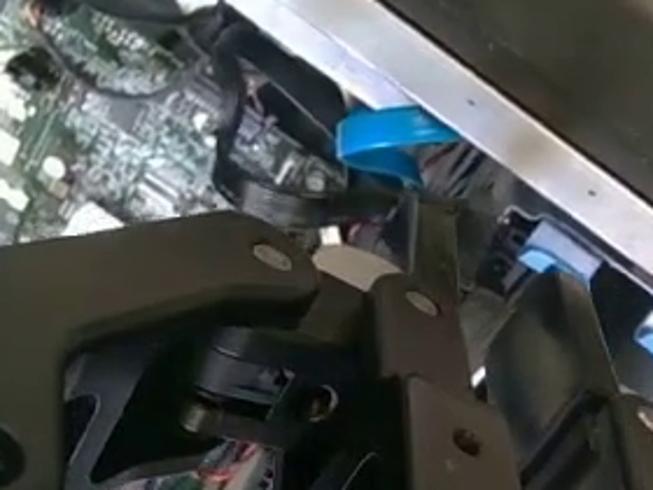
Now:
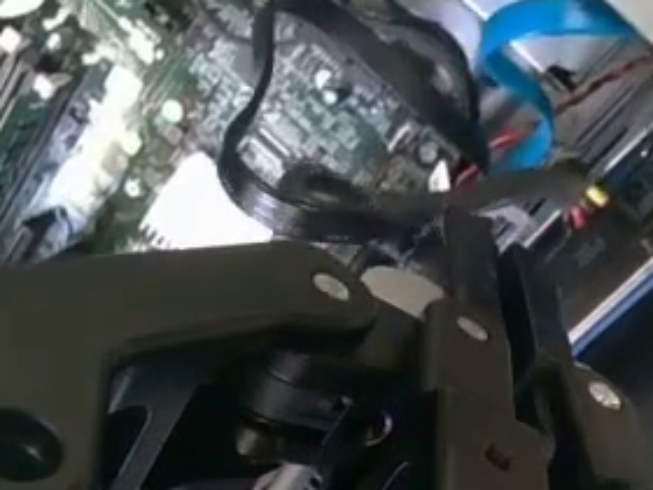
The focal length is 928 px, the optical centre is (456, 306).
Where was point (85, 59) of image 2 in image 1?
out of view
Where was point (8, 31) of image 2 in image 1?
out of view
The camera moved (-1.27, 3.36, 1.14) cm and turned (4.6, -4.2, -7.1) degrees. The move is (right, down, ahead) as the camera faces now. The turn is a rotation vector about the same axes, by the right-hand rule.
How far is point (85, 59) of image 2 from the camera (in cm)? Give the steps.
Match in image 1: out of view, so can't triangulate
Depth: about 36.1 cm
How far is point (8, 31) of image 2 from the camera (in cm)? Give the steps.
Match in image 1: out of view, so can't triangulate
Depth: about 34.9 cm
